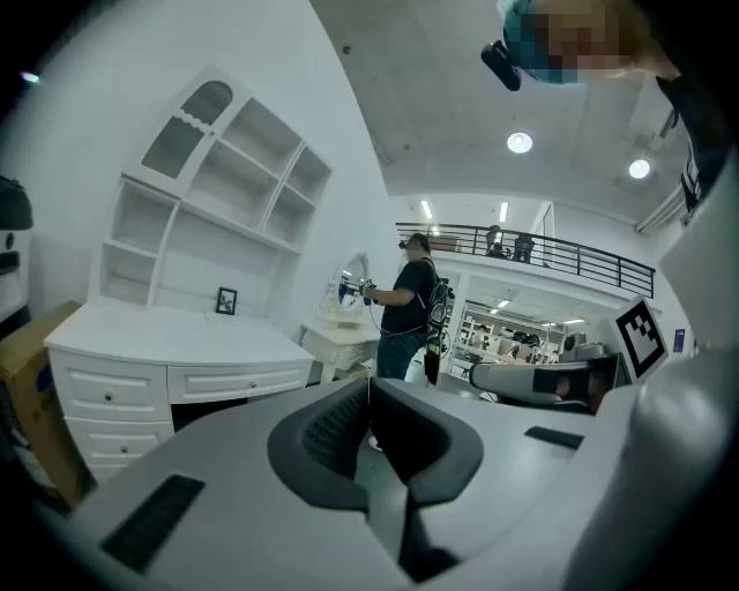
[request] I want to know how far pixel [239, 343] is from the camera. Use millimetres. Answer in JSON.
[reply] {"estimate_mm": 665}
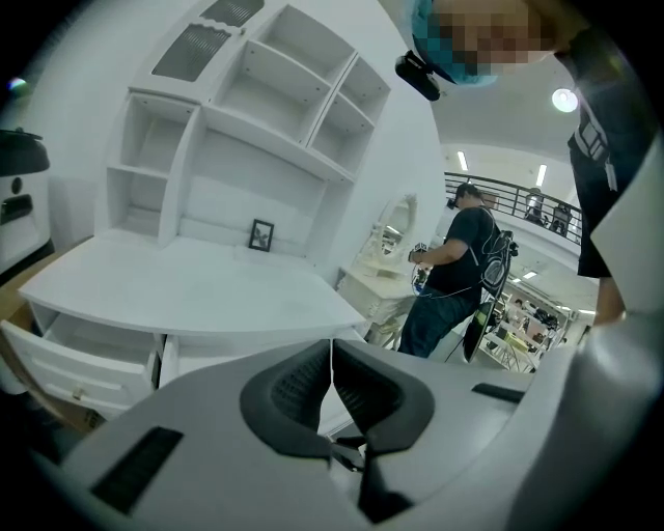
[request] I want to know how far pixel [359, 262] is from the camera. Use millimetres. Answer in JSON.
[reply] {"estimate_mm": 1352}
